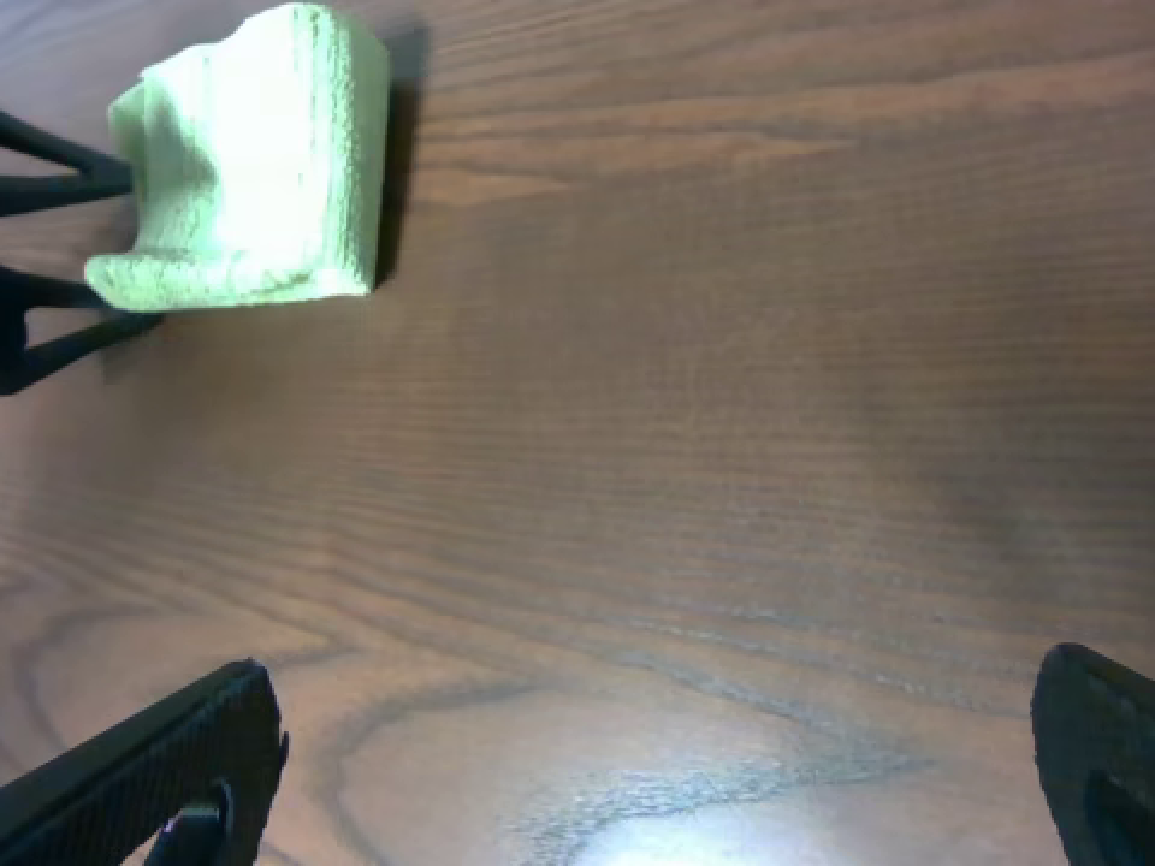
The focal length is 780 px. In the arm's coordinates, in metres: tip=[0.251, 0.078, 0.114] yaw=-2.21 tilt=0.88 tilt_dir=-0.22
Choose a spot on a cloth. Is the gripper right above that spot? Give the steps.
Cloth: pixel (246, 121)
Going straight down, the gripper lands at: (850, 718)
Gap right in the image ~ -0.228 m
Gap up in the image ~ 0.240 m
Image right, in the arm's axes = (cos(yaw), sin(yaw)) = (cos(-2.21), sin(-2.21)) = (-0.597, -0.803)
Image up, in the arm's axes = (-sin(yaw), cos(yaw)) = (0.803, -0.597)
Move = gap right * image right + gap up * image up = -0.228 * (-0.597, -0.803) + 0.240 * (0.803, -0.597) = (0.329, 0.040) m
Target = tip + move = (0.251, 0.078) + (0.329, 0.040) = (0.580, 0.118) m
Length of the move = sqrt(0.329**2 + 0.040**2) = 0.331 m
Lined up (within 0.02 m)? 0.331 >= 0.02, so no
